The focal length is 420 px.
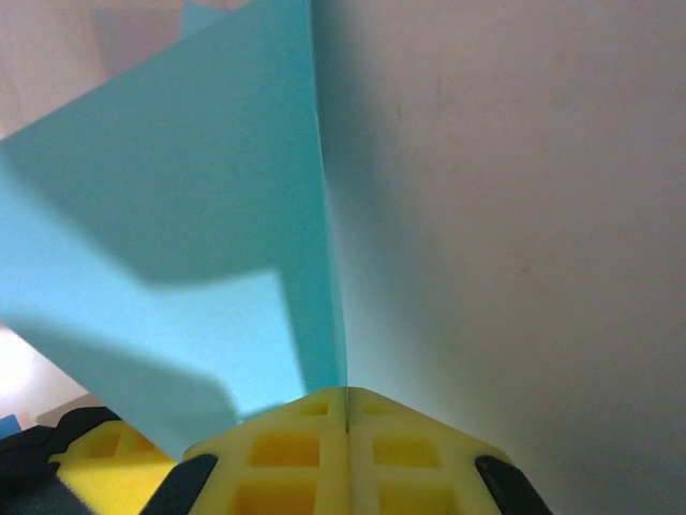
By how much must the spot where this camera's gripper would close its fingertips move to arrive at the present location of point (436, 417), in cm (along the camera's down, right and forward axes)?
(0.3, 2.1, 0.3)

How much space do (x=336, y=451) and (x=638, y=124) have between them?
2.40 inches

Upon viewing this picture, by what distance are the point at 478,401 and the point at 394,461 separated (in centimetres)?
2.3

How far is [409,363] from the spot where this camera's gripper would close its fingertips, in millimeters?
18

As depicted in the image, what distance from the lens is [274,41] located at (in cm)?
8.6

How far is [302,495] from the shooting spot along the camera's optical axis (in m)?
0.058

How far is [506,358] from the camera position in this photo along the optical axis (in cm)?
7.7

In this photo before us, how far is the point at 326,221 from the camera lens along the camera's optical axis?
101mm

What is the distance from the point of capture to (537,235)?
6.5 centimetres

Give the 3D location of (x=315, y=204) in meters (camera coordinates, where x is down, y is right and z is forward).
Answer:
(-0.012, -0.006, 0.099)

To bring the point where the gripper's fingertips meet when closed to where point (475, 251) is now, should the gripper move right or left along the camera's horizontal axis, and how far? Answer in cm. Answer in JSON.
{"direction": "right", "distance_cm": 2.2}

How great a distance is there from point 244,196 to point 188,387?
6.2 cm

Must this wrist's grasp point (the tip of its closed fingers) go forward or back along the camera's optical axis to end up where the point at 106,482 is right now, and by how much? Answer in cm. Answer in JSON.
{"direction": "forward", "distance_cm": 3.2}

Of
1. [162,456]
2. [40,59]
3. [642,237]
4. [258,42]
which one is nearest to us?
[642,237]

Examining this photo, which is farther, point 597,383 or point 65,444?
point 65,444

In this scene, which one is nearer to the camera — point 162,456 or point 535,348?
point 535,348

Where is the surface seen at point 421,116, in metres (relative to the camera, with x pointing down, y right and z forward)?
(-0.025, 0.014, 0.074)

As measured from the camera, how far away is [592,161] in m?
0.056

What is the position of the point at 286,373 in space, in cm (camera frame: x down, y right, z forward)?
(3.2, -1.5, 11.5)

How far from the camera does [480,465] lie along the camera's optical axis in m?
0.061

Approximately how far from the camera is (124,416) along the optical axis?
128mm

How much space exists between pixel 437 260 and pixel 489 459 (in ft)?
0.117

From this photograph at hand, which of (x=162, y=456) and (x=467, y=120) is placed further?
(x=162, y=456)

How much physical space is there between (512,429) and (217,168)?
0.083m

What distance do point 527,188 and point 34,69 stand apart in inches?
17.40

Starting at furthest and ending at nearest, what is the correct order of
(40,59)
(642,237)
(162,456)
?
(40,59)
(162,456)
(642,237)

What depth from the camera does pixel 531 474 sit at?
81 mm
